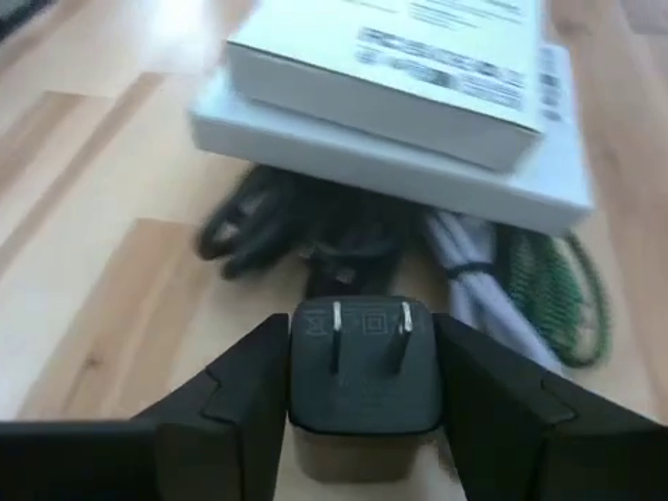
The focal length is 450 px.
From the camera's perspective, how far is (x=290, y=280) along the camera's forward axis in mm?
154

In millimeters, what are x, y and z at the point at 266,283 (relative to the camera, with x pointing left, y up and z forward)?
(23, -11, 153)

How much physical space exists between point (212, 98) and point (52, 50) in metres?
0.190

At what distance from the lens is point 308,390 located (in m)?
0.088

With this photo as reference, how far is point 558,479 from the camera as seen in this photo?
0.058m

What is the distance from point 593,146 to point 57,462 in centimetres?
22.4

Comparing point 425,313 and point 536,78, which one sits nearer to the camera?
point 425,313

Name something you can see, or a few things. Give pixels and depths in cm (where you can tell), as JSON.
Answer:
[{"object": "green-and-black cord", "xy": [554, 284]}, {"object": "tiny black cube", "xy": [350, 376], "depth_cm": 8.9}]

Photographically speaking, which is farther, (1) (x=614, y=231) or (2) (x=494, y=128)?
(1) (x=614, y=231)

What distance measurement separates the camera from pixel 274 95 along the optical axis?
0.124 metres

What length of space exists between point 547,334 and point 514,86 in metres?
0.070

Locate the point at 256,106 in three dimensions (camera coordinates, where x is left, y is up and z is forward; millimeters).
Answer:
(22, 41, 129)

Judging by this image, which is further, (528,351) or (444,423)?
(528,351)

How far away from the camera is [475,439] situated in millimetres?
80

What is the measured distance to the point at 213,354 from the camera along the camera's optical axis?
13.6 cm

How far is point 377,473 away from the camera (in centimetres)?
10.5

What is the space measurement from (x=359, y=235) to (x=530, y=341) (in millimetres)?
52

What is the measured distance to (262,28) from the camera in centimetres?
12.1
